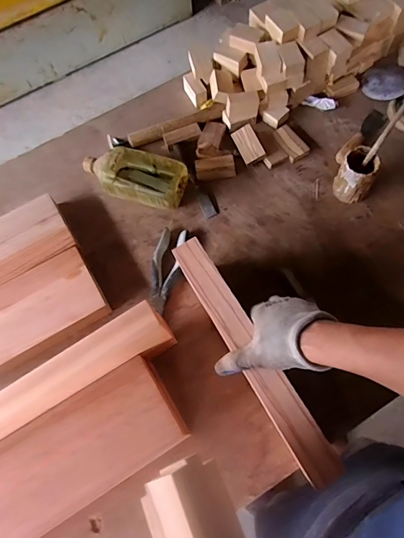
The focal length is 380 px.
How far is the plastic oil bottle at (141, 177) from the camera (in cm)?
76.9
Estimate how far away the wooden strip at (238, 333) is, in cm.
53.5
